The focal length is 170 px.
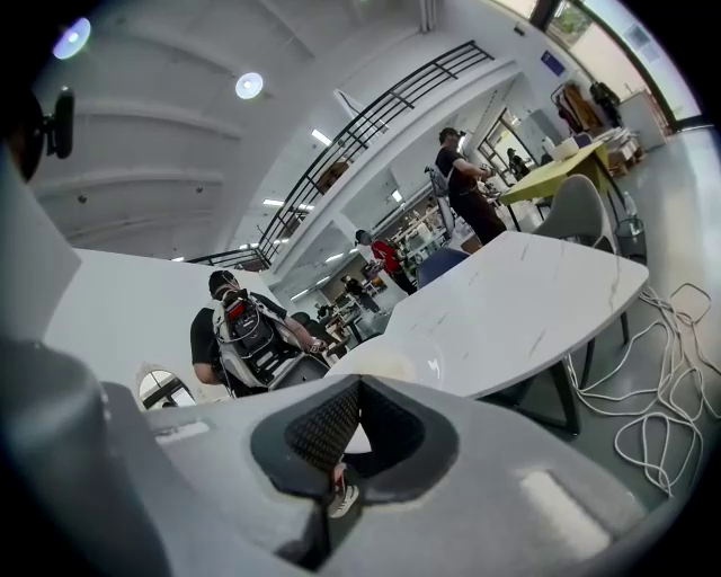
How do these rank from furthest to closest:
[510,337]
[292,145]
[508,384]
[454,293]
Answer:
1. [292,145]
2. [454,293]
3. [510,337]
4. [508,384]

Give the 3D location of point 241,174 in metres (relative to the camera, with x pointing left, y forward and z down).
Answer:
(3.169, 3.468, -3.032)

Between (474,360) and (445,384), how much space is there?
7.1 centimetres

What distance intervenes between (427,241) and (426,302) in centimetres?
272.2

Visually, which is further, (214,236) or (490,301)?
(214,236)

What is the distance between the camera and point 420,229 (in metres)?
3.021

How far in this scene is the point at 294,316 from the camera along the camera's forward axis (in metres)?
1.571

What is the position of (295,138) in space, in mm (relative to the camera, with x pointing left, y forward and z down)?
(1784, 3585, -4103)

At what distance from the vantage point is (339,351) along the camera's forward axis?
1212 millimetres

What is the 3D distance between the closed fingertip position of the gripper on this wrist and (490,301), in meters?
0.421

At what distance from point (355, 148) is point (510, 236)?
3688 mm

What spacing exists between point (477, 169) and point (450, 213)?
0.480m

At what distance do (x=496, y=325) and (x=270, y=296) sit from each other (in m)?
2.326

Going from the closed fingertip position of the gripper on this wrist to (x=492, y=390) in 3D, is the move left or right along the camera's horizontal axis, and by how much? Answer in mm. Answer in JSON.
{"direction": "right", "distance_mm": 203}

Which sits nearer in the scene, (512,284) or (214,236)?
(512,284)

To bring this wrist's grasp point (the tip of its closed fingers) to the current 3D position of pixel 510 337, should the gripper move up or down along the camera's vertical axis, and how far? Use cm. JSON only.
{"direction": "down", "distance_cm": 3.5}

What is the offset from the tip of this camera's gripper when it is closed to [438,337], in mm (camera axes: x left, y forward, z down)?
(-208, 304, 75)

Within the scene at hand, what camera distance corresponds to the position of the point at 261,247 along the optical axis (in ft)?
14.436

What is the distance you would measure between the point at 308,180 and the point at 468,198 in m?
3.418

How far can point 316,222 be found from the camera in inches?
132.32

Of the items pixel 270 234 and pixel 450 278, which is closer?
pixel 450 278

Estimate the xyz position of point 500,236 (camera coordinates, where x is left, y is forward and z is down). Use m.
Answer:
(-0.635, 0.630, -0.237)

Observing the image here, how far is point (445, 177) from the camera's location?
4.368 feet

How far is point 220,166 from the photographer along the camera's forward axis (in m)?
3.072

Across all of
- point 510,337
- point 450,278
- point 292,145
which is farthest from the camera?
point 292,145

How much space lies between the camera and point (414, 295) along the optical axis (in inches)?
34.02

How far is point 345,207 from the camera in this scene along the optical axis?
10.589 ft
